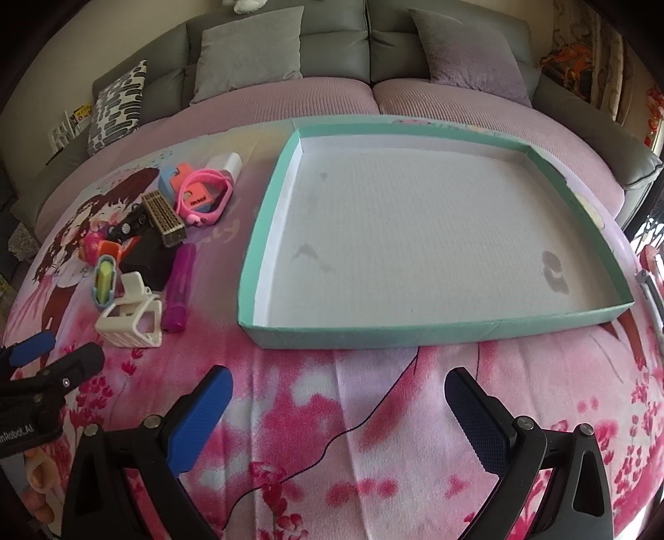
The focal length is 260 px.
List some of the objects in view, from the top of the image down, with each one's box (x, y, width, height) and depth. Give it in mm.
shallow teal box: [238, 123, 396, 226]; 179 mm
pink wristband: [176, 169, 57, 57]; 219 mm
purple marker: [161, 243, 35, 90]; 147 mm

